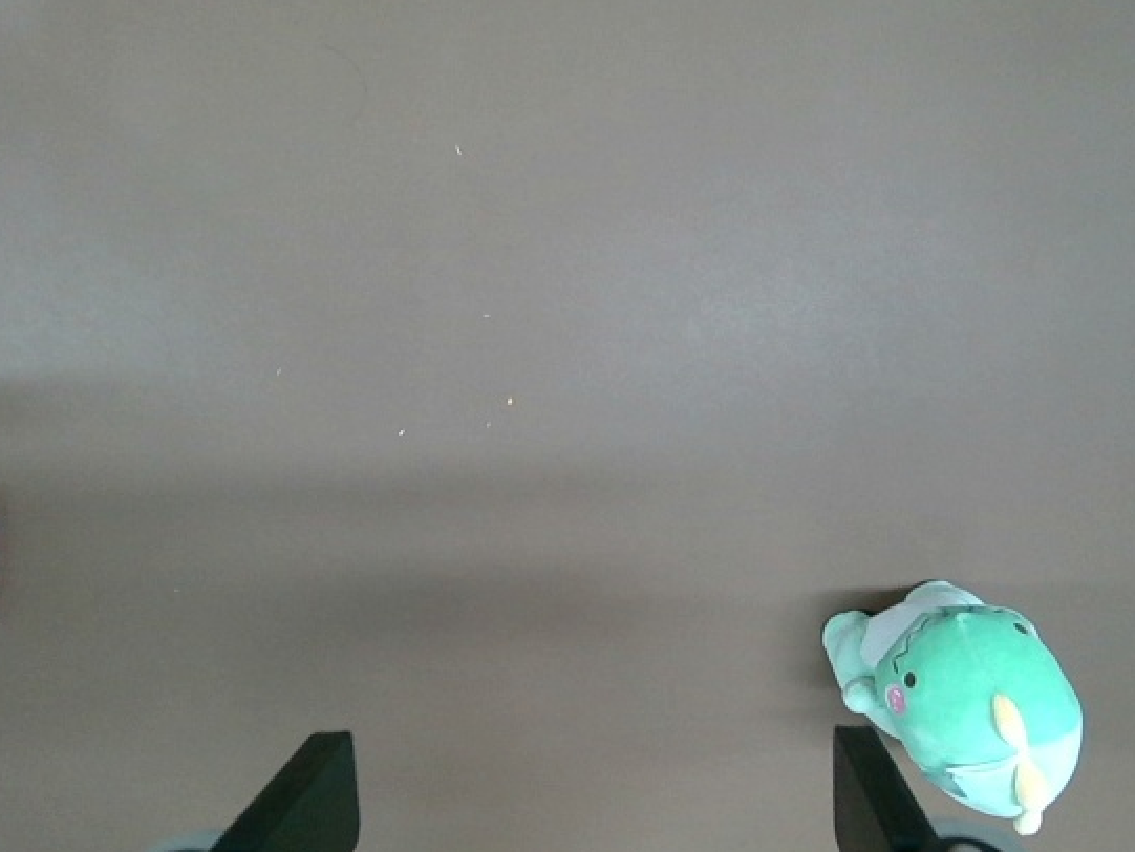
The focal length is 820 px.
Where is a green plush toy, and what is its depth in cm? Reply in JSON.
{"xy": [953, 674], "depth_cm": 42.8}
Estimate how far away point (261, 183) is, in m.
0.57
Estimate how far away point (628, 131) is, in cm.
56.6
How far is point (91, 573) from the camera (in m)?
0.60
